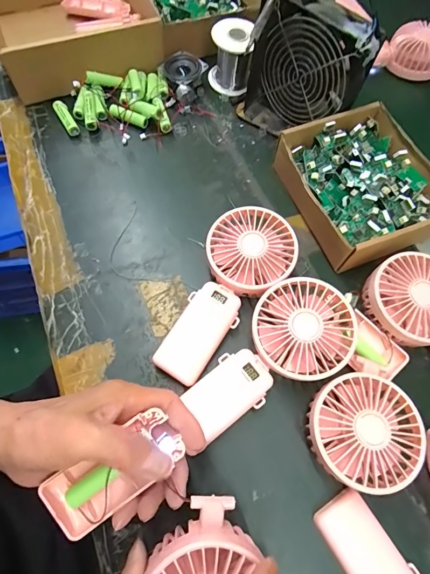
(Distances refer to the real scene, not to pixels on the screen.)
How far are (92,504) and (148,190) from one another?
308mm

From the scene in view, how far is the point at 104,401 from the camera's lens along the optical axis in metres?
0.232

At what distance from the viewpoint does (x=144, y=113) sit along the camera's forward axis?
43.0 cm

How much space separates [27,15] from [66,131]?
250mm

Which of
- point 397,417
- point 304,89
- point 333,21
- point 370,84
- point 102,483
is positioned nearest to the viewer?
point 102,483

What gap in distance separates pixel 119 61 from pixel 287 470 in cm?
53.9

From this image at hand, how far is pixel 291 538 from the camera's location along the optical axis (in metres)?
0.278

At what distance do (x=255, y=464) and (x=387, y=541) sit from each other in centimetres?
11.5

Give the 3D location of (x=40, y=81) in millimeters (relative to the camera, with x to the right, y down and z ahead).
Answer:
(-250, -294, 488)

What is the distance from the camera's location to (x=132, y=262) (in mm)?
365

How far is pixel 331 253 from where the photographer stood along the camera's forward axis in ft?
1.173

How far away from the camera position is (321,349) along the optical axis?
1.028ft

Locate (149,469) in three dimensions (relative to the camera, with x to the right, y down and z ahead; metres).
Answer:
(-0.039, 0.110, 0.205)

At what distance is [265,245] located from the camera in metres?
0.329

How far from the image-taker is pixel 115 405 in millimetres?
235

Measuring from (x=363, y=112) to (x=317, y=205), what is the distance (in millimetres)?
151

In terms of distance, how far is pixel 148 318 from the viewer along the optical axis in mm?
343

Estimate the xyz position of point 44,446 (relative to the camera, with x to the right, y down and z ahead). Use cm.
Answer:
(-10.0, 9.4, 20.0)

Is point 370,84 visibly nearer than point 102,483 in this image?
No

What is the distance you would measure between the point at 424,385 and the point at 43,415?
331 mm

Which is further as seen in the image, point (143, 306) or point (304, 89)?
point (304, 89)

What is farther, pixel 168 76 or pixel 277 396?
pixel 168 76

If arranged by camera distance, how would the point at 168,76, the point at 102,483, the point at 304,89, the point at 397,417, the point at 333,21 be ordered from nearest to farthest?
the point at 102,483
the point at 397,417
the point at 333,21
the point at 304,89
the point at 168,76
